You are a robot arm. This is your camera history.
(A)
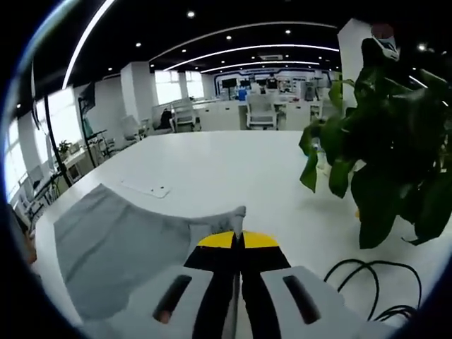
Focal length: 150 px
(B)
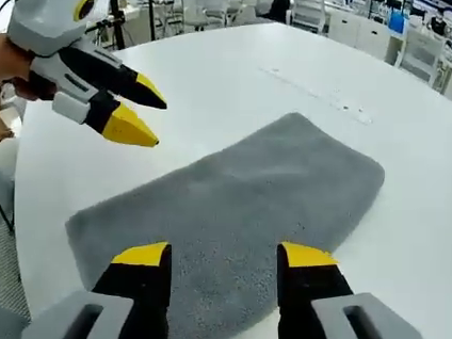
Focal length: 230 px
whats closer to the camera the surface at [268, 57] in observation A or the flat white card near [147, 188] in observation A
Going with the flat white card near [147, 188] in observation A.
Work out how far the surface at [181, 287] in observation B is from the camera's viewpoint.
The camera is 0.19 m from the surface at [181, 287] in observation B.
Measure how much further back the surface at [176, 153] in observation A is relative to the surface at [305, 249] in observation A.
0.46 m.
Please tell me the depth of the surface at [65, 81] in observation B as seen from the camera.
Depth: 0.14 m.
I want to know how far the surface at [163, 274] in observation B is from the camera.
About 0.09 m.
